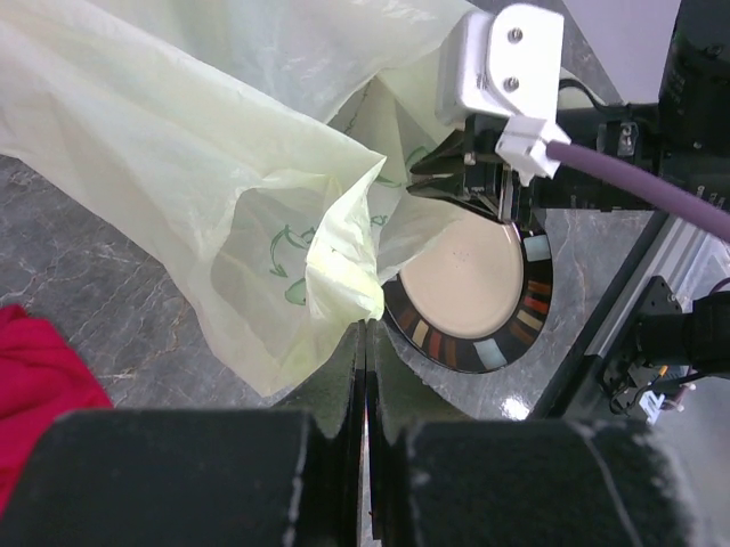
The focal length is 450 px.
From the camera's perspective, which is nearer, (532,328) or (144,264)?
(144,264)

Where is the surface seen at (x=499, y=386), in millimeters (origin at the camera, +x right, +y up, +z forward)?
(129, -113, 451)

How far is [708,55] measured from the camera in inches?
6.01

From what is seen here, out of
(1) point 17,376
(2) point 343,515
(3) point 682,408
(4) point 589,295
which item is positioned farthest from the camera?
(3) point 682,408

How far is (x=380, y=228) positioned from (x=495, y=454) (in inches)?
12.97

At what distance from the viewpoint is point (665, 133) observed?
0.202 m

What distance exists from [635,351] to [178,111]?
570mm

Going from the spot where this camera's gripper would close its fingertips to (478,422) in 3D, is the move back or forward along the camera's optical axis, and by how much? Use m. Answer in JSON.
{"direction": "back", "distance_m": 0.115}

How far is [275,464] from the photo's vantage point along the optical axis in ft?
0.105

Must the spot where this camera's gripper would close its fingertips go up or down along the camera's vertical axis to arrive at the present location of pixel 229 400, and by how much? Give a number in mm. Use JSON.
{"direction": "down", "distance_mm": 74}

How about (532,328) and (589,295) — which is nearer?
(532,328)

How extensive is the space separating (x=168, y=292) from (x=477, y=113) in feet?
0.813

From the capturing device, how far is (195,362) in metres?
0.322

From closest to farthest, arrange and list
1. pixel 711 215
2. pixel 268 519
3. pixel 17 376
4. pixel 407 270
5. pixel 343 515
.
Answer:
1. pixel 268 519
2. pixel 343 515
3. pixel 711 215
4. pixel 17 376
5. pixel 407 270

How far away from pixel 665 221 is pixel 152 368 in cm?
70.8

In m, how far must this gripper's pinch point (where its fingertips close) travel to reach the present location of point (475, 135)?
0.095

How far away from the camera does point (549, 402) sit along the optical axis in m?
0.489

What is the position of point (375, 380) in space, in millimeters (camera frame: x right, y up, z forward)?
(1, -23, 97)

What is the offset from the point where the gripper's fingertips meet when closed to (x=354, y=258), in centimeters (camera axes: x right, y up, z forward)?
(-0.4, 2.4, 0.4)

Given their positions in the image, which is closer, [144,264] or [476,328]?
[144,264]

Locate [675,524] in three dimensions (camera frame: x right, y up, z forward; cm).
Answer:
(2.0, -1.7, 3.0)

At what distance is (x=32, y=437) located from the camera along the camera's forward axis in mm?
242

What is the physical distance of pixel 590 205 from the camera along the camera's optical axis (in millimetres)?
242

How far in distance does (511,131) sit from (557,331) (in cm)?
39.0

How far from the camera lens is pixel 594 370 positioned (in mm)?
521

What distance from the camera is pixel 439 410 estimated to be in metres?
0.079

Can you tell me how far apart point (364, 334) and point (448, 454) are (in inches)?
3.94
